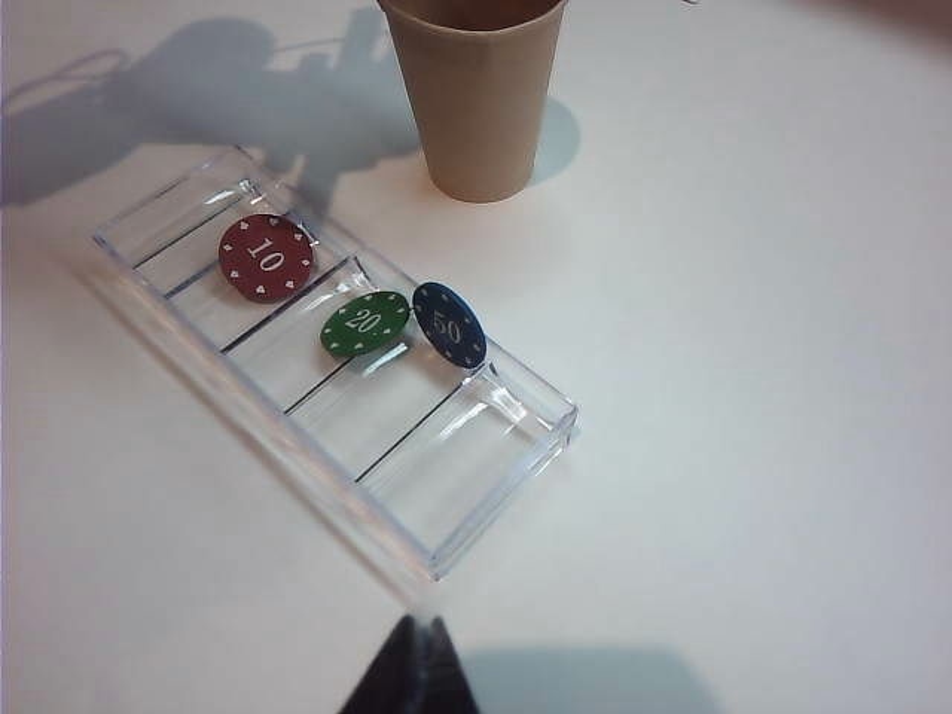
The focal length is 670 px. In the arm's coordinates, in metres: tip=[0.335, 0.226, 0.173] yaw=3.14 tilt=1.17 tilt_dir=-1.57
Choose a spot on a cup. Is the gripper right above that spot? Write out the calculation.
Cup: pixel (473, 58)
Spot straight below the gripper: below the picture
Offset right in the picture ≈ 0.001 m
Offset up in the picture ≈ 0.214 m
Picture right, in the arm's axes = (cos(yaw), sin(yaw)) = (cos(3.14), sin(3.14)) = (-1.000, 0.002)
Picture up, in the arm's axes = (-sin(yaw), cos(yaw)) = (-0.002, -1.000)
Move = offset right × picture right + offset up × picture up = 0.001 × (-1.000, 0.002) + 0.214 × (-0.002, -1.000) = (-0.001, -0.214) m
Goal = tip + move = (0.335, 0.226) + (-0.001, -0.214) = (0.334, 0.012) m
Length of the move = √((-0.001)² + (-0.214)²) = 0.214 m
Lined up (within 0.02 m)? 0.214 ≥ 0.02, so no
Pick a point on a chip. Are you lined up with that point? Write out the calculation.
Chip: pixel (265, 256)
Spot straight below the gripper: below the picture
Offset right in the picture ≈ -0.091 m
Offset up in the picture ≈ 0.178 m
Picture right, in the arm's axes = (cos(yaw), sin(yaw)) = (cos(3.14), sin(3.14)) = (-1.000, 0.002)
Picture up, in the arm's axes = (-sin(yaw), cos(yaw)) = (-0.002, -1.000)
Move = offset right × picture right + offset up × picture up = -0.091 × (-1.000, 0.002) + 0.178 × (-0.002, -1.000) = (0.091, -0.178) m
Goal = tip + move = (0.335, 0.226) + (0.091, -0.178) = (0.426, 0.048) m
Length of the move = √(0.091² + (-0.178)²) = 0.200 m
Lined up (within 0.02 m)? 0.200 ≥ 0.02, so no
